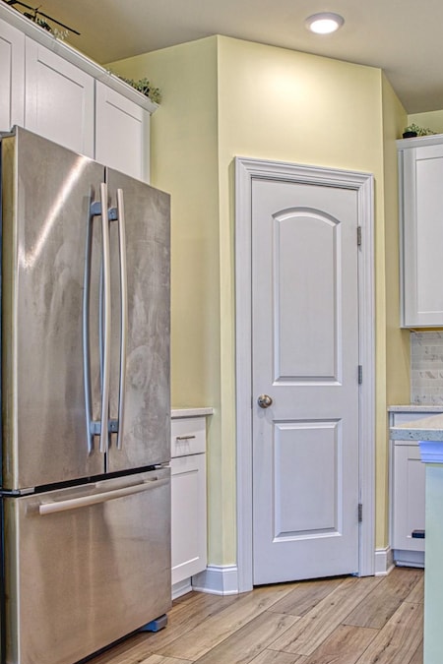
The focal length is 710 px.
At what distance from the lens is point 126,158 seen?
3.42 meters

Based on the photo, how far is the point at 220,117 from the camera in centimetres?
346

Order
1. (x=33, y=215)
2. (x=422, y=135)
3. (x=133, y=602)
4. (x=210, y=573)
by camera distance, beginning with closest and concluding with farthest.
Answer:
(x=33, y=215) < (x=133, y=602) < (x=210, y=573) < (x=422, y=135)

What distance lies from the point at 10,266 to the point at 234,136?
167 centimetres

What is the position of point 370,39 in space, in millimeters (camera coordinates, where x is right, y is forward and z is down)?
(720, 3518, -1406)

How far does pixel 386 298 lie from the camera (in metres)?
3.84

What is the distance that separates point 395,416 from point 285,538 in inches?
35.3

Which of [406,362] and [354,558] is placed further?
[406,362]

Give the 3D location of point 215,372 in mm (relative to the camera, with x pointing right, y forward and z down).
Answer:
(-30, 3389, 194)

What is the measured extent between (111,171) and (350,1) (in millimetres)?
1406

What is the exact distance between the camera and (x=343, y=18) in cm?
332

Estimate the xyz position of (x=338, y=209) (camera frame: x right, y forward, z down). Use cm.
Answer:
(59, 366, -62)

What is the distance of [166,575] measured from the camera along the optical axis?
9.23 ft

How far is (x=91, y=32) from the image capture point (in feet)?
11.4

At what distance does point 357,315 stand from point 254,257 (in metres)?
0.63

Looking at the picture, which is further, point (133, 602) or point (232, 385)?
point (232, 385)

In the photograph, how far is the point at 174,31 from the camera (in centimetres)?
346

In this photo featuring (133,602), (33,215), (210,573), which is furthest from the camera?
(210,573)

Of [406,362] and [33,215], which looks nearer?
[33,215]

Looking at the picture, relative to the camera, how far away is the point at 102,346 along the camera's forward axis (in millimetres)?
2458

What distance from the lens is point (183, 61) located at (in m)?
3.59

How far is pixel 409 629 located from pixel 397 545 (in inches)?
37.2

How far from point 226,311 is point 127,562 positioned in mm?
1313
